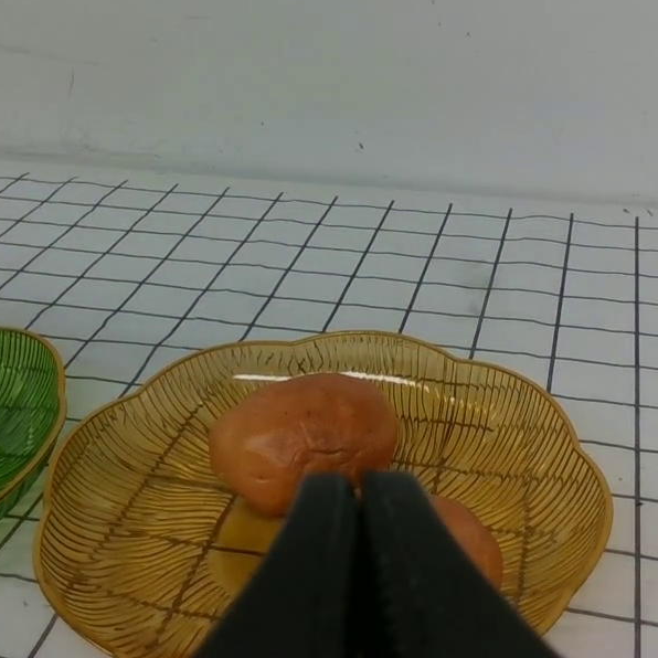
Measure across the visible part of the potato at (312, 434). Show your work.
True size ≈ 9.2 cm
Opposite edges: (216, 473), (390, 404)
Apparent size = sqrt((390 - 216)^2 + (473 - 404)^2) = 187 px
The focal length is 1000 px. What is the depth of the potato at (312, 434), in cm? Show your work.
Depth = focal length * true size / apparent size = 1000 * 9.2 / 187 = 49.2 cm
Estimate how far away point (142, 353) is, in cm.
64.0
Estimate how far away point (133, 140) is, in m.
0.915
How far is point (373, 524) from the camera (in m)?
0.100
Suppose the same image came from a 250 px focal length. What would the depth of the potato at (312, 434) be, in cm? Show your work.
Depth = focal length * true size / apparent size = 250 * 9.2 / 187 = 12.3 cm
